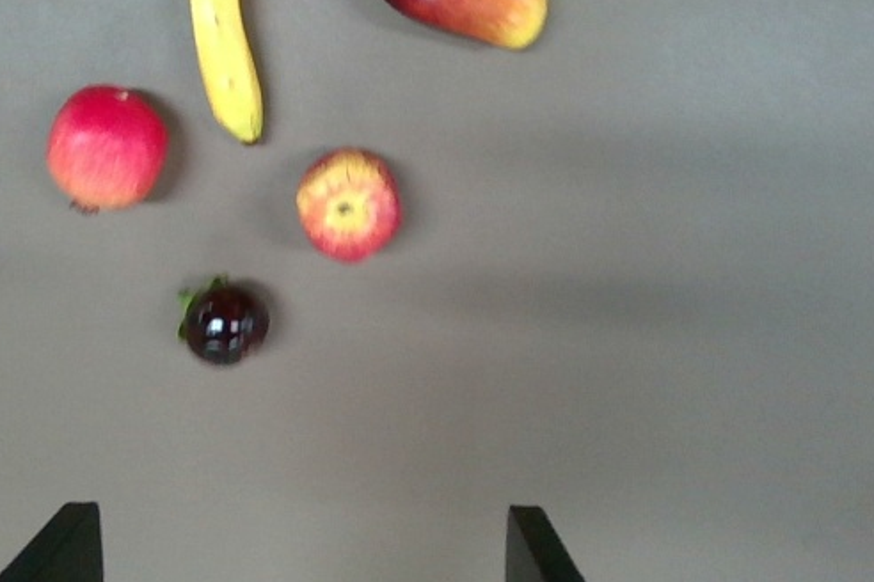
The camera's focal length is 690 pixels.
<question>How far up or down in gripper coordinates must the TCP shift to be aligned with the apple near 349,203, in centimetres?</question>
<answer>8.7cm up</answer>
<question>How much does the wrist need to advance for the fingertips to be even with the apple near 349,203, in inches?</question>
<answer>10.9in</answer>
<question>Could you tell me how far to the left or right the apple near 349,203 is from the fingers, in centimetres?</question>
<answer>1.1cm right</answer>
